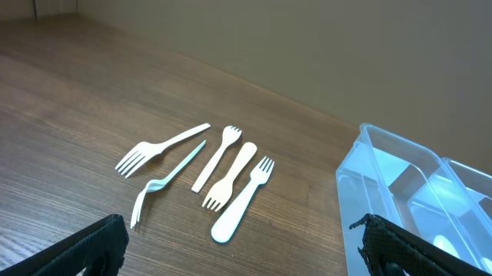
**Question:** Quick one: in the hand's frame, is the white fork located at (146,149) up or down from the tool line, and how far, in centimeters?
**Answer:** In the gripper's frame, the vertical correction needed to align with the white fork located at (146,149) is 7.9 centimeters down.

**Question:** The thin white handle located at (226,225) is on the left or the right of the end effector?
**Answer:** Should be left.

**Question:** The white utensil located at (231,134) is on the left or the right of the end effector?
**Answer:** Should be left.

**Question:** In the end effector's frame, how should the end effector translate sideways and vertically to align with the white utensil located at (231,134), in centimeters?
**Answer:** Aligning the claw with the white utensil located at (231,134) in gripper coordinates takes 2.4 centimeters to the left and 10.2 centimeters down.

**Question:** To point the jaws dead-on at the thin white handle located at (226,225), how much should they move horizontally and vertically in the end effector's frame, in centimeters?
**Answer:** In the gripper's own frame, pointing the fingers straight at the thin white handle located at (226,225) calls for a shift of 2.2 centimeters to the left and 13.8 centimeters down.

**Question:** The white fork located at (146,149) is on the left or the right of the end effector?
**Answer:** Should be left.

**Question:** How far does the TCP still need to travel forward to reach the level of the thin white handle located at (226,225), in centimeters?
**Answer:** The thin white handle located at (226,225) is 13.7 centimeters ahead.

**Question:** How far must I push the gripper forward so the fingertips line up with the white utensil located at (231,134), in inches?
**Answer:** The white utensil located at (231,134) is 11.8 inches ahead.

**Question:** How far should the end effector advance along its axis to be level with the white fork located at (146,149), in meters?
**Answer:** It's 0.205 meters.

